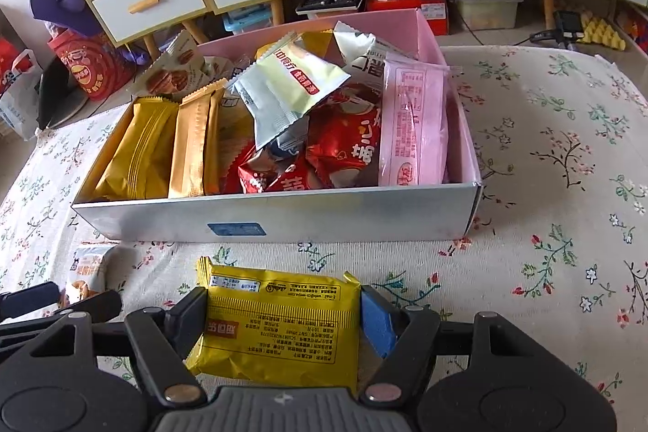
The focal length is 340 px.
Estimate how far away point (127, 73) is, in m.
1.169
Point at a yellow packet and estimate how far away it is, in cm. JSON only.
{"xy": [276, 327], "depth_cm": 12.3}
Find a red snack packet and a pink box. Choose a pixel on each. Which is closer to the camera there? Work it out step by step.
Red snack packet: pixel (344, 129), depth: about 17.3 cm
Pink box: pixel (439, 212), depth: about 14.8 cm
Depths: 14.8 < 17.3
Answer: pink box
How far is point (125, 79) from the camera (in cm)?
117.5
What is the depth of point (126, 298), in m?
0.212
